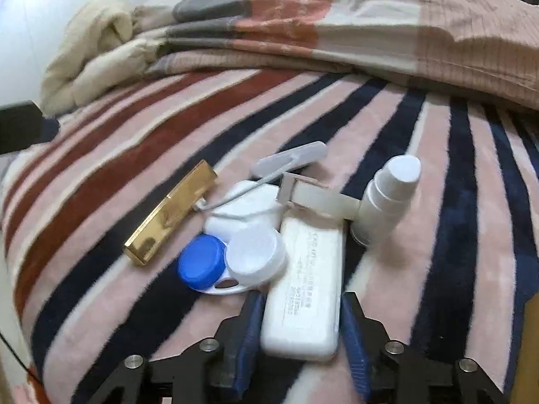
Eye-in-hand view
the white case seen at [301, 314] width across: 3.2 centimetres
